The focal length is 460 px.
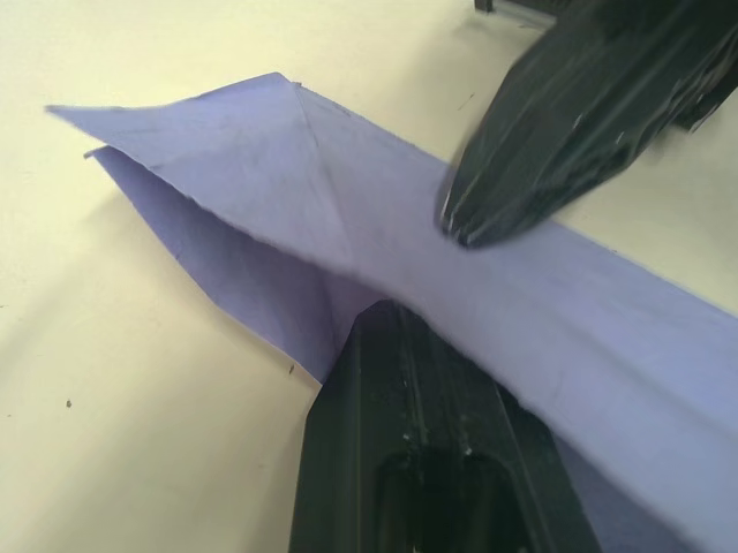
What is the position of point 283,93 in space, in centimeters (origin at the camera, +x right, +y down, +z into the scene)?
(-2.2, -4.6, 11.5)

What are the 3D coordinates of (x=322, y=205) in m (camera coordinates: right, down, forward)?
(-0.010, -0.015, 0.095)

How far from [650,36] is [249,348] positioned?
0.09 m

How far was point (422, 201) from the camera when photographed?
10.0cm

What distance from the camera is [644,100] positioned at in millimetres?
81

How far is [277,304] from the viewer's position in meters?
0.09

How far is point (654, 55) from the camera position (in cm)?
8.1

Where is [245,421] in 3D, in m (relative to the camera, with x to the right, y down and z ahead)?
(-0.022, 0.026, 0.082)

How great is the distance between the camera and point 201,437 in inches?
3.17

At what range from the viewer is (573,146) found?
8.3 centimetres

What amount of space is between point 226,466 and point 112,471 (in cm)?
2.0

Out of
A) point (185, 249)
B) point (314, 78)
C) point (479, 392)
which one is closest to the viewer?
point (479, 392)

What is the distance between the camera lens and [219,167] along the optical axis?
9.2cm

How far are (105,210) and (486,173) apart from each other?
0.271 ft

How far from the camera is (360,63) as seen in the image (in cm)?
13.6

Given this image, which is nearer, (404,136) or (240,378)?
(240,378)

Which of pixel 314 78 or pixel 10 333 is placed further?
pixel 314 78

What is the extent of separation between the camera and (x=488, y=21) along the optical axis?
146mm

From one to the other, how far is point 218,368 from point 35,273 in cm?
5.0

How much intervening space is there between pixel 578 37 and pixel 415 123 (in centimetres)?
4.6

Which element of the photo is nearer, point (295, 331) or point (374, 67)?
point (295, 331)

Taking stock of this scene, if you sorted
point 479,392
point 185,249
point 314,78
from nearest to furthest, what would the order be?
point 479,392, point 185,249, point 314,78

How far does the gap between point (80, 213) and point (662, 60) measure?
12.3 centimetres
